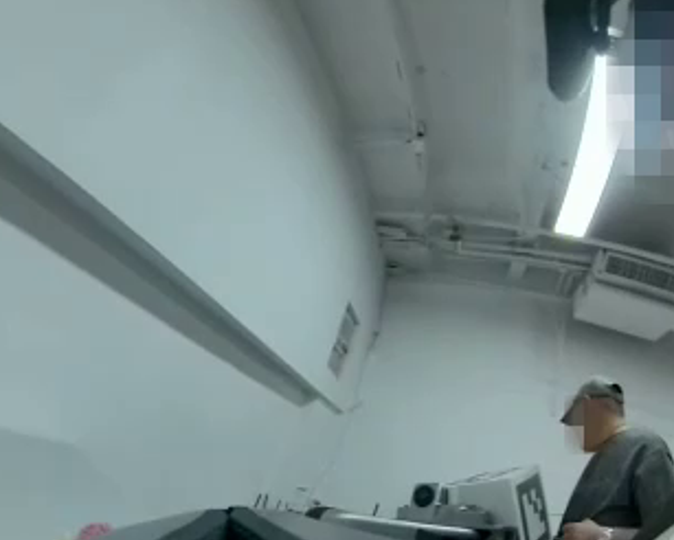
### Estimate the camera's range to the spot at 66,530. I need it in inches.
13.7 in

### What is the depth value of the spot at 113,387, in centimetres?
92.0 cm

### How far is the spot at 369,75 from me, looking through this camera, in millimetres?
2000 mm

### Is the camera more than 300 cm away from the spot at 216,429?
no

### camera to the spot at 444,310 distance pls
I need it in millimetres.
3296 mm

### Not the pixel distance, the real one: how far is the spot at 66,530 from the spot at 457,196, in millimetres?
2983 mm

